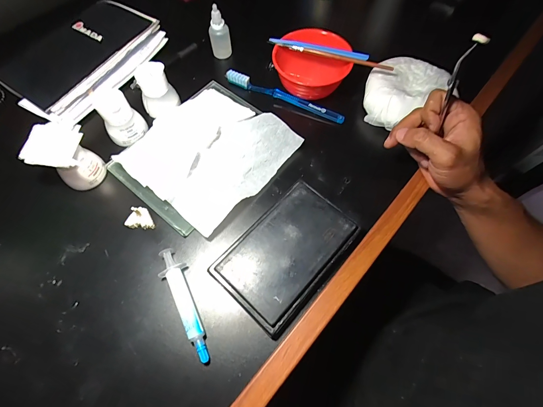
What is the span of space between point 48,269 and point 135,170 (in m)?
0.146

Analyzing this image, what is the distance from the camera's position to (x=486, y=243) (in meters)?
0.363

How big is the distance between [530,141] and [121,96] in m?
1.082

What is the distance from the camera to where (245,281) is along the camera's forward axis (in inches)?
11.80

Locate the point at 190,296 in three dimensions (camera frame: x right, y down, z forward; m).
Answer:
(-0.085, 0.098, 0.303)

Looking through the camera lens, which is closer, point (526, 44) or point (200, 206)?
point (200, 206)

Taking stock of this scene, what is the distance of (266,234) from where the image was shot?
31.9 cm

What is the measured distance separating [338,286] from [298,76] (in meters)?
0.311

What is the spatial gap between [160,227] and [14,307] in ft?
0.550

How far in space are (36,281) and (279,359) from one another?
27.8 cm

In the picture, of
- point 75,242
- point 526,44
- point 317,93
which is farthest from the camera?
point 526,44

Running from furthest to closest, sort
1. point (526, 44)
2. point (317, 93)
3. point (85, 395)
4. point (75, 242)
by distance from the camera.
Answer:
point (526, 44) → point (317, 93) → point (75, 242) → point (85, 395)

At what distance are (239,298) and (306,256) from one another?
0.272 feet

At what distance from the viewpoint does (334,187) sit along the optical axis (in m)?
0.370

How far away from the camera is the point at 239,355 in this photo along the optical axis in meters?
0.289

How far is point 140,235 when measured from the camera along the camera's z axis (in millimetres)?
339

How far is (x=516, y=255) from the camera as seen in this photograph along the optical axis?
0.345 meters

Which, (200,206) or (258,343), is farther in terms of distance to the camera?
(200,206)

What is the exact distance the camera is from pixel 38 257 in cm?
33.1

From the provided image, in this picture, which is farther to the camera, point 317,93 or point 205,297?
point 317,93

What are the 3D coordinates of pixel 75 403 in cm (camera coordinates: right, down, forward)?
(-18.4, 18.8, 26.9)

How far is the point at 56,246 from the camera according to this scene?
1.105 ft

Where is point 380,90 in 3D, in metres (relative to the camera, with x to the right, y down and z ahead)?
(0.147, -0.154, 0.389)
